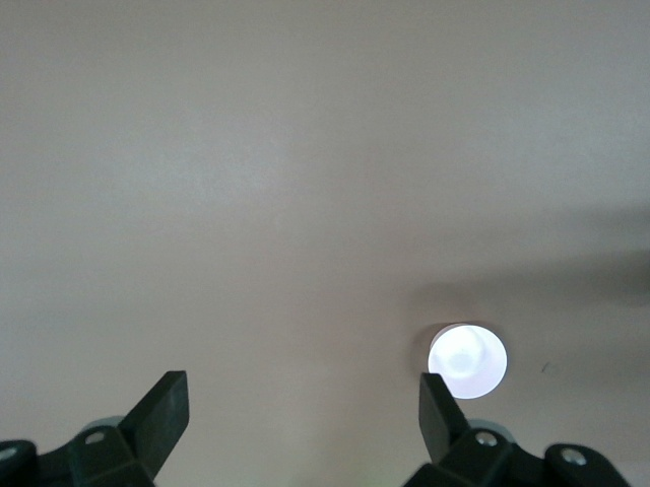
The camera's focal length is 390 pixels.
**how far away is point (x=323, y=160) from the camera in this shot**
Approximately 59.8 centimeters

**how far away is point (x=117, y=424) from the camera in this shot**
Approximately 12.0 centimeters

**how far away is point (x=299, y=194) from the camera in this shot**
Approximately 60.6 centimeters

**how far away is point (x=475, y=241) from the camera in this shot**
Approximately 60.4 centimeters

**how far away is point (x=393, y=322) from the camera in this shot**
Approximately 62.7 centimeters

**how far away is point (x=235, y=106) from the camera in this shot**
Approximately 59.2 centimeters

